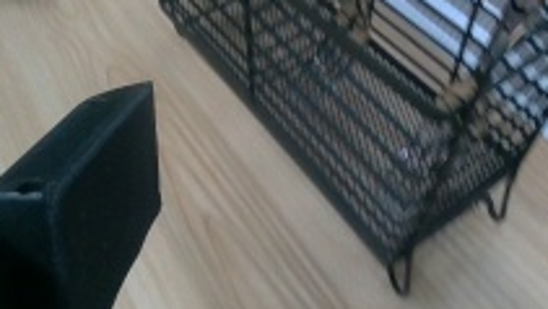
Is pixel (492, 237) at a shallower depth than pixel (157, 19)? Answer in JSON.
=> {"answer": true}
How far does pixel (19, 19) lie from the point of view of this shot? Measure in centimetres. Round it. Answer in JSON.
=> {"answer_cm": 36}
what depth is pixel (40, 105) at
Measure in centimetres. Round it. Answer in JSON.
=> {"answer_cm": 32}
